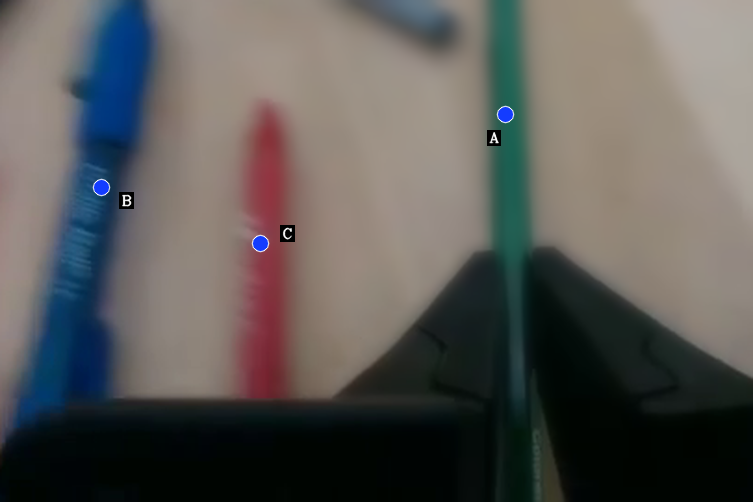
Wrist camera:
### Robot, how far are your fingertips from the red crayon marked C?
1.8 inches

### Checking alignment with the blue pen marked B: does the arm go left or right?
Left

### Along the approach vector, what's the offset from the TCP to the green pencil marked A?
0.5 inches

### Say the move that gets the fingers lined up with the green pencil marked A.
0.0 inches left, 1.0 inches up

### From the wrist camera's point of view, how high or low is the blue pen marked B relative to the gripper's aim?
0.6 inches up

